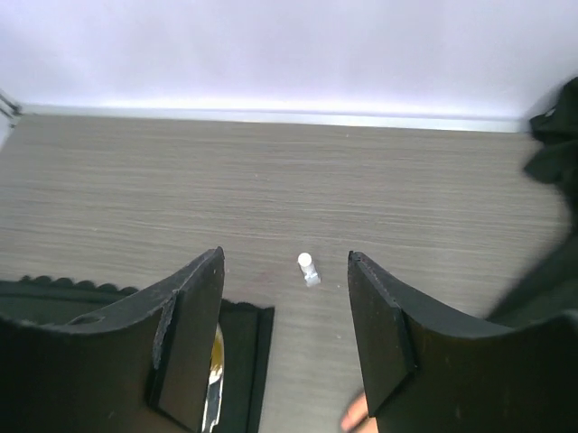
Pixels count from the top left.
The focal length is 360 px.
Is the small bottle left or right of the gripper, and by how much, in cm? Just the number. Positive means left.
-3.0
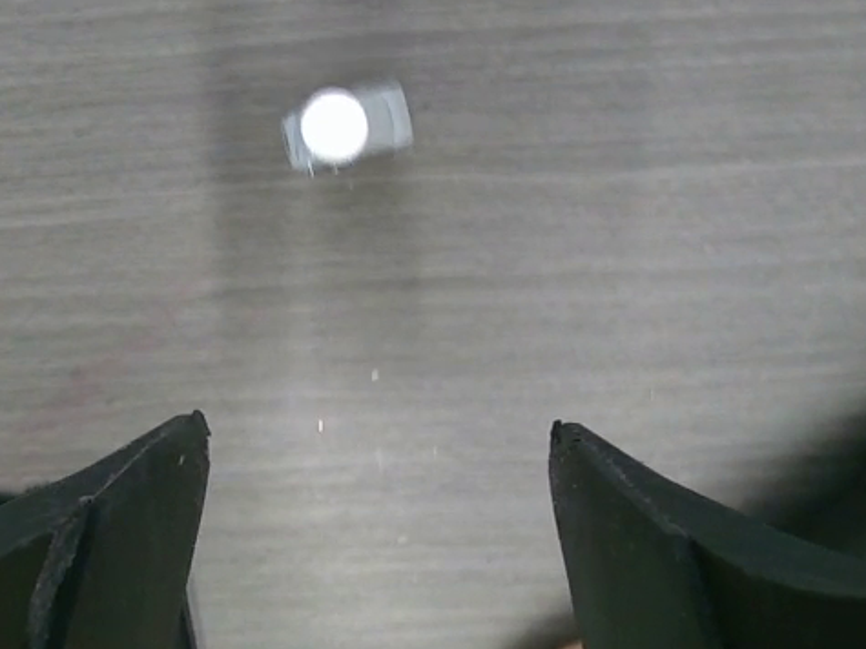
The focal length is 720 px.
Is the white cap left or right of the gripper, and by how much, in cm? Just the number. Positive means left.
+0.9
